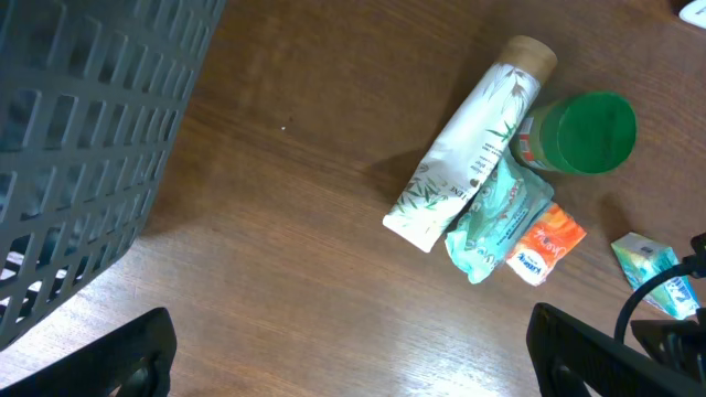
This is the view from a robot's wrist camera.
Wrist camera up/down from the gripper's centerline toward the grey basket at (102, 58): up
lateral correction for the blue-green packet at (513, 197): right
the grey basket at (102, 58) lateral side relative to the gripper: left
the blue-green packet at (513, 197) observed depth: 32.9 cm
